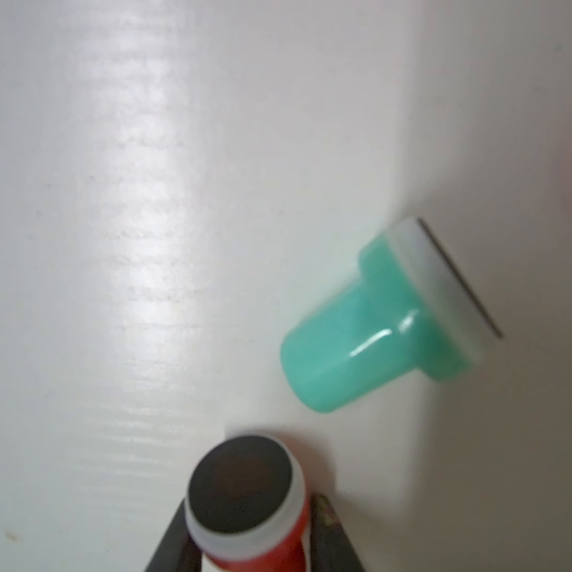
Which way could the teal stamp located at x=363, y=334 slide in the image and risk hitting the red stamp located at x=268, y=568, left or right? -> left
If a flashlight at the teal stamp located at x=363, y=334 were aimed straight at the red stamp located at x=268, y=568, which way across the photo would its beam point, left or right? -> left
